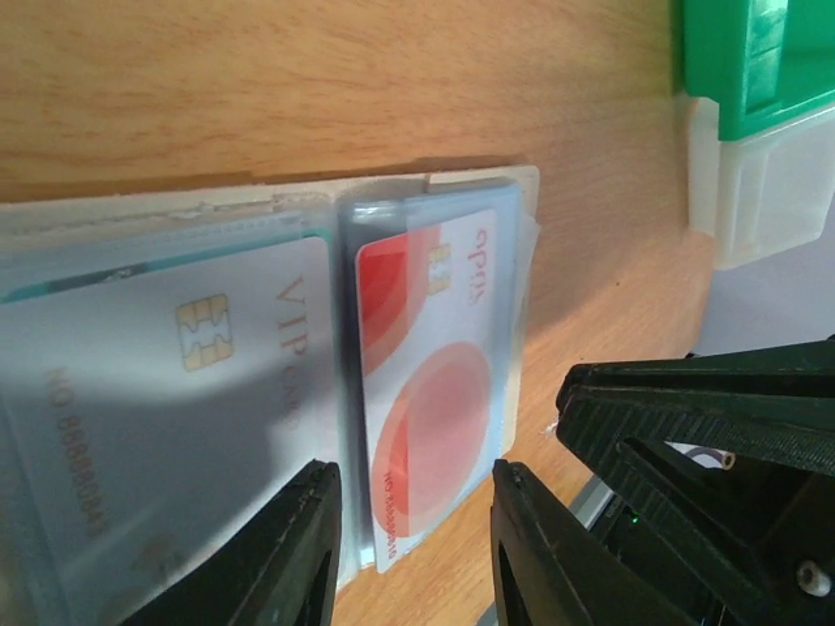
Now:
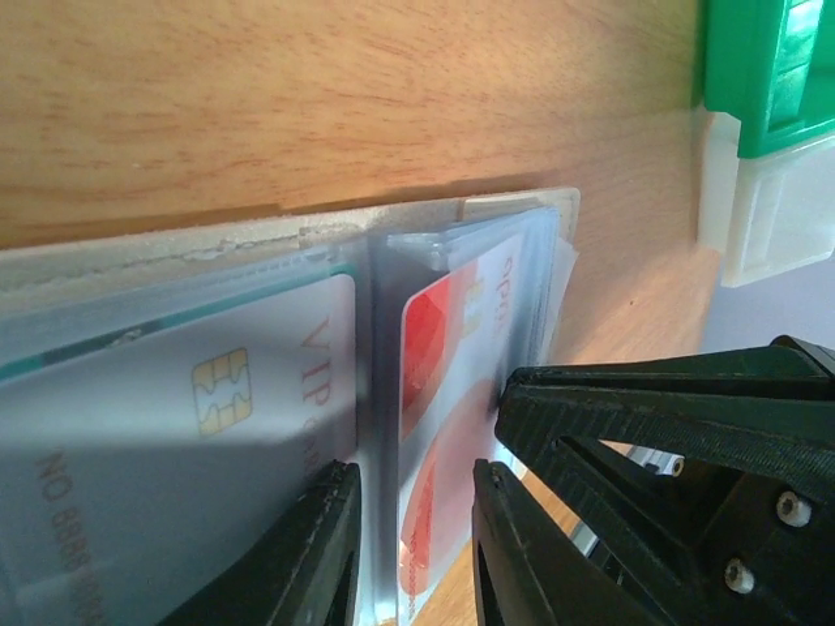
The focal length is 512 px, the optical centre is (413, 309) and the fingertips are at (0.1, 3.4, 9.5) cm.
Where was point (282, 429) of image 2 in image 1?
[263, 375]
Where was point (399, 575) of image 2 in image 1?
[374, 510]
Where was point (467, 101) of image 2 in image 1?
[429, 84]
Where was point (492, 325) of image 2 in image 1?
[467, 291]
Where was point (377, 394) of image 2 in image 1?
[350, 346]
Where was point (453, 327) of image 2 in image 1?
[417, 283]
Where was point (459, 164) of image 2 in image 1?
[424, 143]
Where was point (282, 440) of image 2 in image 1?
[263, 386]
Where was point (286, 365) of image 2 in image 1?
[264, 315]
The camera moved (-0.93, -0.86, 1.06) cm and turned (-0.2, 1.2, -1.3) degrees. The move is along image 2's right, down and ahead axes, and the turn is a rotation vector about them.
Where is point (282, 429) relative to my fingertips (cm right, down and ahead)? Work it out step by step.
Match in image 1: (263, 375)
Lens distortion: small
With the camera's turn undone = (263, 375) rotated by (0.2, -1.2, 1.3) degrees = (250, 370)
Shift in y = 370 - 429 = -59 px
Pixels from centre = 370 - 309 = 61 px
Depth = (focal length * move down - pixels from centre * move ahead) / shift = (512 * (-0.86) - 61 * 1.06) / (-59) = (-440.32 - 64.66) / (-59) = -504.98 / (-59) = 8.6 cm
Right of the camera = (x - centre x) * depth / focal length = (282 - 413) * 8.6 / 512 = -2.2 cm
Down from the camera = (y - centre y) * depth / focal length = (429 - 309) * 8.6 / 512 = 2.0 cm
Offset = (right, down, depth) - fingertips = (-2.2, 2.0, 8.6) - (0.1, 3.4, 9.5) = (-2.3, -1.4, -0.9) cm
Between the fingers? maybe
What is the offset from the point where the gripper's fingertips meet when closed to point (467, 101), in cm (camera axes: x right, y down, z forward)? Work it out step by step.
Match in image 1: (429, 84)
Lens distortion: small
With the camera's turn undone = (429, 84) rotated by (0.2, -1.2, 1.3) degrees = (423, 82)
Shift in x = 423 - 467 = -44 px
Pixels from centre = 423 - 413 = 10 px
Depth = (focal length * move right - pixels from centre * move ahead) / shift = (512 * (-0.93) - 10 * 1.06) / (-44) = (-476.16 - 10.6) / (-44) = -486.76 / (-44) = 11.1 cm
Right of the camera = (x - centre x) * depth / focal length = (467 - 413) * 11.1 / 512 = 1.2 cm
Down from the camera = (y - centre y) * depth / focal length = (101 - 309) * 11.1 / 512 = -4.5 cm
Offset = (right, down, depth) - fingertips = (1.2, -4.5, 11.1) - (0.1, 3.4, 9.5) = (1.1, -7.9, 1.6) cm
Between the fingers? no
